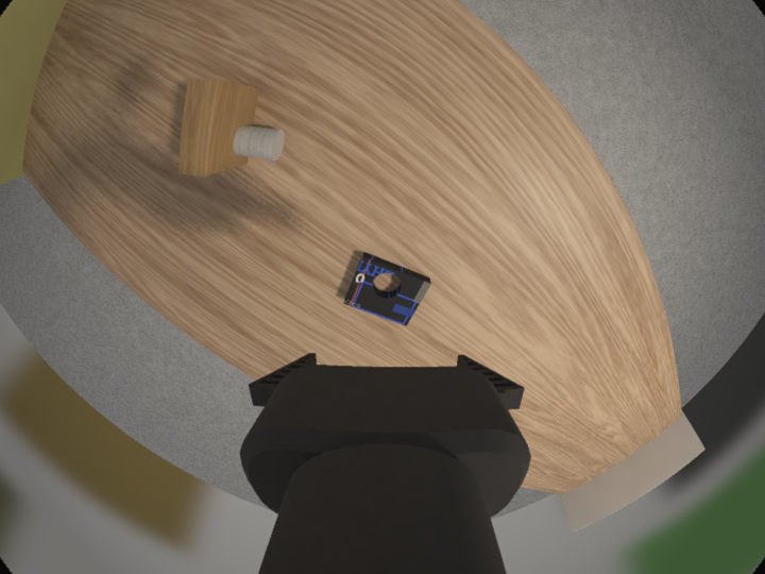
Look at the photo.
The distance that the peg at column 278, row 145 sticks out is 4.2 cm.
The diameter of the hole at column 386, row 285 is 3.3 cm.
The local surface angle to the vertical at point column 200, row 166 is 90 deg.
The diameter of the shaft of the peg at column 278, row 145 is 3.1 cm.
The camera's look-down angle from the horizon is 60 deg.
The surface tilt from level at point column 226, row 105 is 90 deg.
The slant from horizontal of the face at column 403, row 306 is 0 deg.
